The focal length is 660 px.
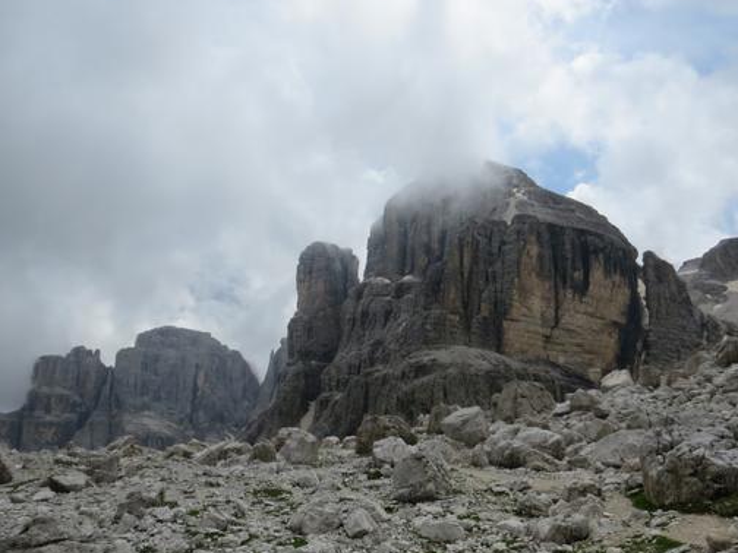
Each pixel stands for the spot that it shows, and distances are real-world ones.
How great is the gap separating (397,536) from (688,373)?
1717 inches

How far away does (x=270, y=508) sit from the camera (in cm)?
2161

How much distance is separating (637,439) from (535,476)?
14.3 feet

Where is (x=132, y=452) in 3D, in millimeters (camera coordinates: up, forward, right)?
(-11553, 42229, -15448)

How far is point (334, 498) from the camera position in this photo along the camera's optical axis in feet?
72.0

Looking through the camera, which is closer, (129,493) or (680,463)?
(680,463)

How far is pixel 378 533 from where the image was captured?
1734 cm

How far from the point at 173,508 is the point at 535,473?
14283 mm

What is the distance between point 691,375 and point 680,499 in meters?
38.3

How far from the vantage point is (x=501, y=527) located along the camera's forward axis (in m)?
17.2

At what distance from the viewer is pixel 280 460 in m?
35.6

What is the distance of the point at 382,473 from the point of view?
2754cm

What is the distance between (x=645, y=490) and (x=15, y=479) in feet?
87.1

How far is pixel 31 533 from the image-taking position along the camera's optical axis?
15.5 meters

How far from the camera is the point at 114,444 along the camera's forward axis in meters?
51.4

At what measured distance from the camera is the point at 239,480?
90.7 feet

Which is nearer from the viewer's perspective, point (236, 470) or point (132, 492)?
point (132, 492)

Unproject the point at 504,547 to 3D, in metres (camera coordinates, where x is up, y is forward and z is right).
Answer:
(-6.38, 15.54, 3.16)

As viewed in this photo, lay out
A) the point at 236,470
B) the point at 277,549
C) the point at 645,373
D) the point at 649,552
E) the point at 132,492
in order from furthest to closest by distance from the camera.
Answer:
the point at 645,373
the point at 236,470
the point at 132,492
the point at 277,549
the point at 649,552

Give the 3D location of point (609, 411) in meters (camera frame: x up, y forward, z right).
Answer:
(-8.62, 42.38, 15.22)

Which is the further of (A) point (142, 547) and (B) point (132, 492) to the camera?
(B) point (132, 492)

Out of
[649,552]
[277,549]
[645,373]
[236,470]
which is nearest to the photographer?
[649,552]

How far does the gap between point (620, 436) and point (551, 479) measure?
4.24m
